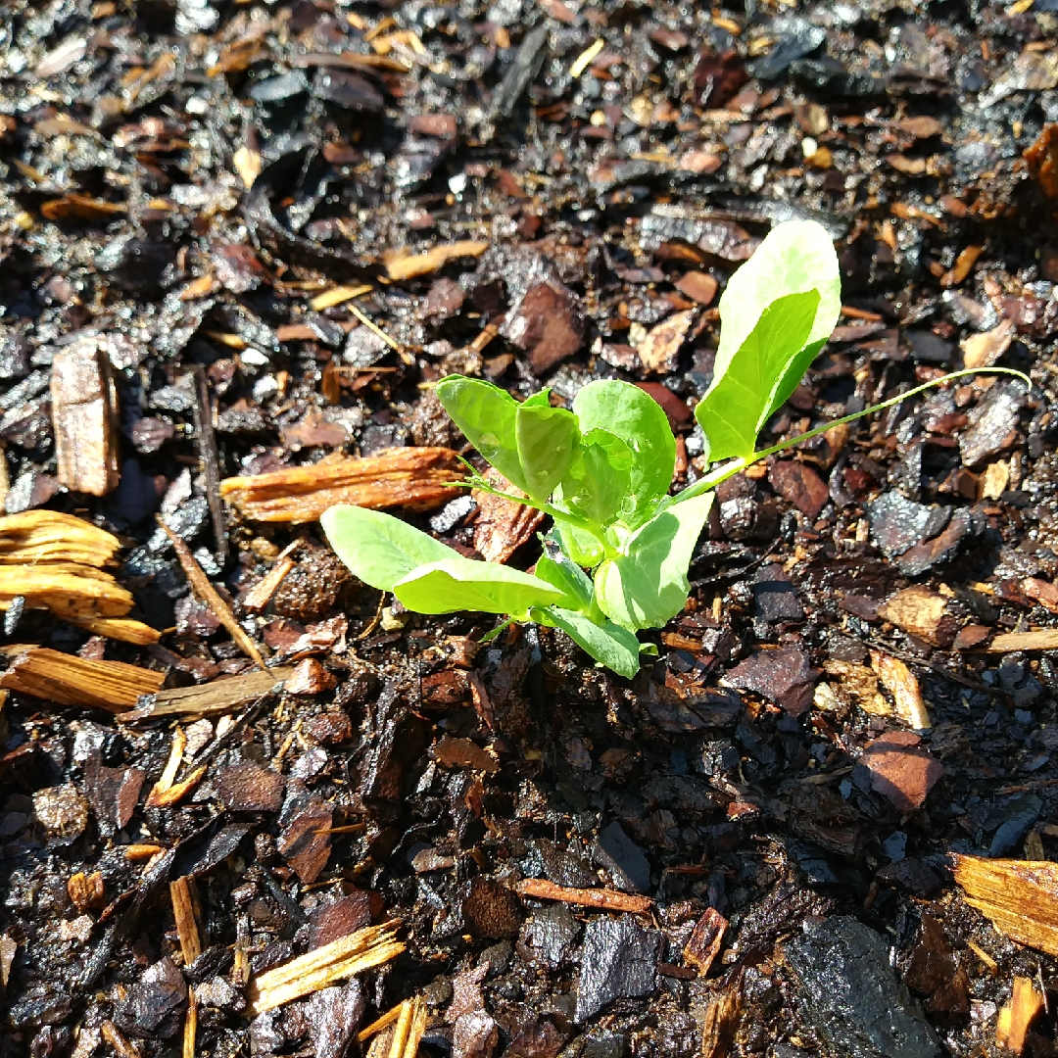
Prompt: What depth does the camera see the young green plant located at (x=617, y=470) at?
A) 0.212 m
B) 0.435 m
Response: A)

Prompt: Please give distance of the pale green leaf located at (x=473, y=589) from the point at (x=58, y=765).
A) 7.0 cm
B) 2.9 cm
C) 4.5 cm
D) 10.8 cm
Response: D)

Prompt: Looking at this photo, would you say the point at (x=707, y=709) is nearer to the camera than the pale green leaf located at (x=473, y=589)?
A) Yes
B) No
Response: B)

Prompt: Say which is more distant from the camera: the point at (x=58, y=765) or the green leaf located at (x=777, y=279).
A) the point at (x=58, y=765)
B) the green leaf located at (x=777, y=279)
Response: A)

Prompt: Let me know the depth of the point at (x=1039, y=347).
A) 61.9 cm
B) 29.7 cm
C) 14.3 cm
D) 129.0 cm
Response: B)

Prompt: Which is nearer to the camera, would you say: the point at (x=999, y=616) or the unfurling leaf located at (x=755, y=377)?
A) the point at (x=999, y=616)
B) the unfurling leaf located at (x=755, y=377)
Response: B)

